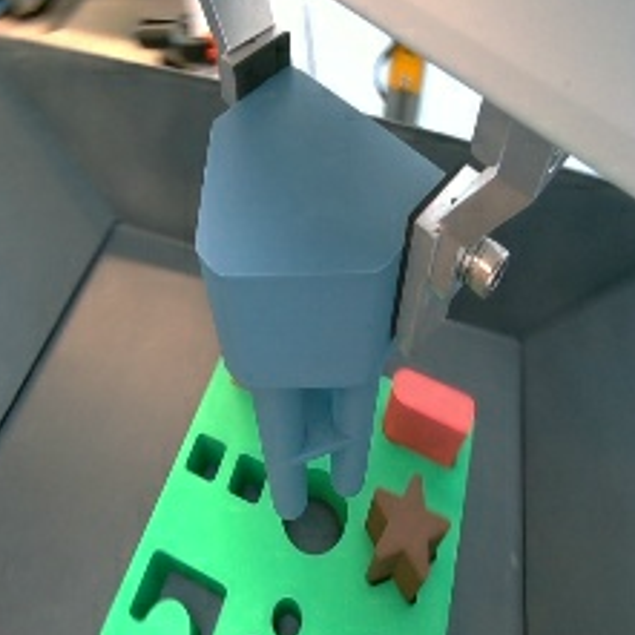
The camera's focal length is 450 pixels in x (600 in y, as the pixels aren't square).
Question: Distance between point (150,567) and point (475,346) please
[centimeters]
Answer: around 35.8 centimeters

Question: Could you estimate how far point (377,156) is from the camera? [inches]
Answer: around 5.3 inches

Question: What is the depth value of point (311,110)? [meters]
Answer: around 0.144 meters

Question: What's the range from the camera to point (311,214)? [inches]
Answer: around 4.8 inches

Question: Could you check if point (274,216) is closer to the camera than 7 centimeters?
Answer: no

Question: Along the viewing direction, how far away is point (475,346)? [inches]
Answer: around 19.3 inches

